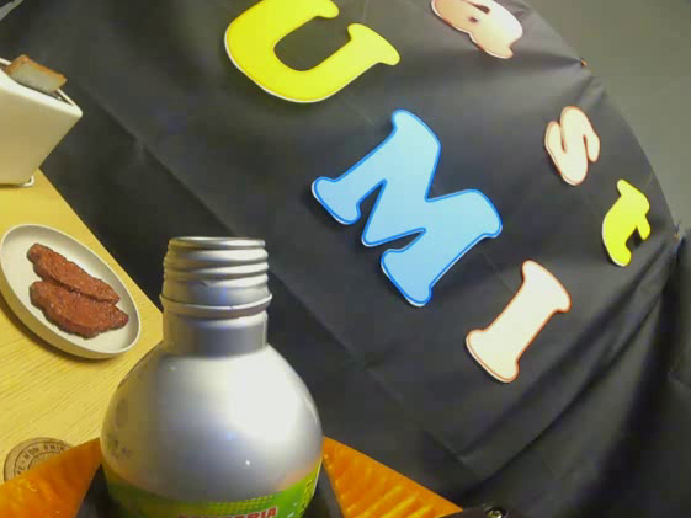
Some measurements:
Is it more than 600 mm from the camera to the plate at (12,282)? No
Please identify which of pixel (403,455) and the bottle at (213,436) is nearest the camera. bottle at (213,436)
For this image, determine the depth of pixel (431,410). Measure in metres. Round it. 0.79
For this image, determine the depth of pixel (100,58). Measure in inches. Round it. 25
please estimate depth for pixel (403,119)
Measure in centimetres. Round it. 76
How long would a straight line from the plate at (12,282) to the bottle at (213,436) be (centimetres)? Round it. 37
